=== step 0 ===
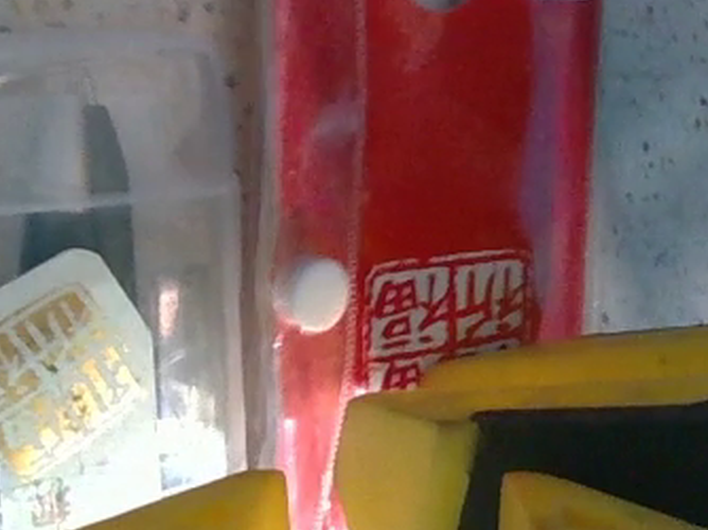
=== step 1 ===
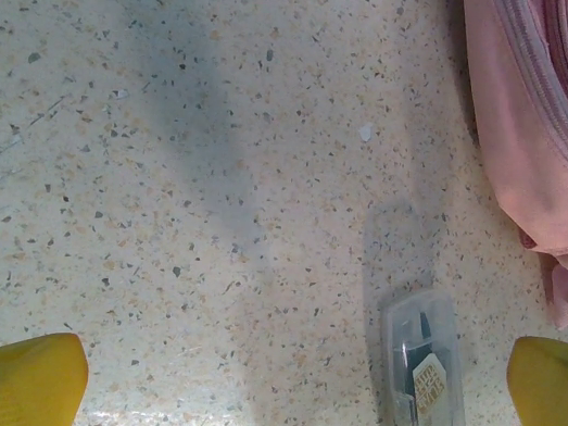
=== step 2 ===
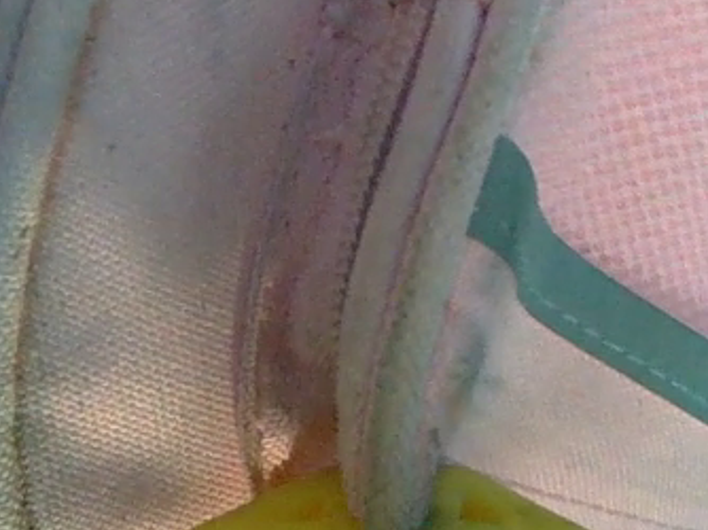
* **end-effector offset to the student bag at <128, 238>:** 2.7 cm to the left / 3.3 cm up / 0.5 cm forward
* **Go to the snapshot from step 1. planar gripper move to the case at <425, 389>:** 7.4 cm to the right / 13.0 cm down
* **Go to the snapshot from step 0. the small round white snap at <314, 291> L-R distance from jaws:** 1.3 cm to the left
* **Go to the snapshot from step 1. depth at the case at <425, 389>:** 23.9 cm
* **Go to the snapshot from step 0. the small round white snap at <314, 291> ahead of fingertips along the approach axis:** 5.1 cm
